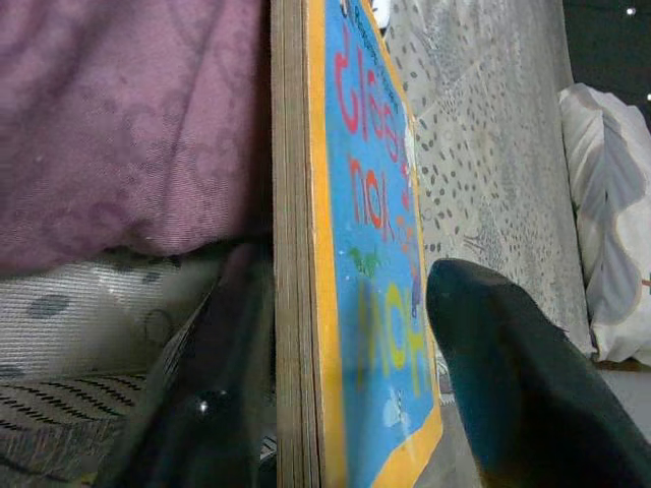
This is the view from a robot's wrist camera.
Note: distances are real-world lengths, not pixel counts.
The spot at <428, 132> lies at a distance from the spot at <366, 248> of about 19.5cm.
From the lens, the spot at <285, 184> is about 9.7cm away.
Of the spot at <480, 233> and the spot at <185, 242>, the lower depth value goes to the spot at <185, 242>.
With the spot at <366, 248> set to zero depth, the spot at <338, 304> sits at -3.1cm.
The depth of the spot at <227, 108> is 10.2cm.
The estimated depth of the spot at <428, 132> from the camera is 29.8cm.
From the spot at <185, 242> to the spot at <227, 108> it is 3.5cm.
